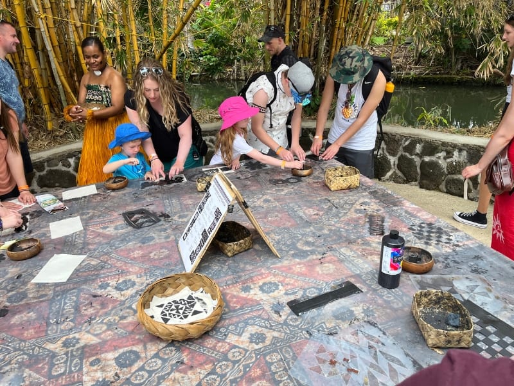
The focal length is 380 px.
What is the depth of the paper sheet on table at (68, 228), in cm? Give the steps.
Endpoints: (50, 231), (82, 223)
Real span: about 18.0 cm
Span in pixels = sqrt((82 - 50)^2 + (231 - 223)^2) = 33 px
Distance from the camera = focal length * real span / span in pixels = 380 * 18.0 / 33 = 207.3 cm
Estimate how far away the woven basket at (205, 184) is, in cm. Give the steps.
Endpoints: (195, 181), (210, 181)
Real span: about 9.5 cm
Span in pixels = 210 - 195 = 15 px
Distance from the camera = focal length * real span / span in pixels = 380 * 9.5 / 15 = 240.7 cm
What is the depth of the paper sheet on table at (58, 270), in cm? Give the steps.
Endpoints: (31, 282), (86, 255)
Real span: about 27.5 cm
Span in pixels = sqrt((86 - 31)^2 + (282 - 255)^2) = 61 px
Distance from the camera = focal length * real span / span in pixels = 380 * 27.5 / 61 = 171.3 cm
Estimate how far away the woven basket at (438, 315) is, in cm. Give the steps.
Endpoints: (414, 319), (472, 319)
Real span: about 19.3 cm
Span in pixels = 472 - 414 = 58 px
Distance from the camera = focal length * real span / span in pixels = 380 * 19.3 / 58 = 126.4 cm
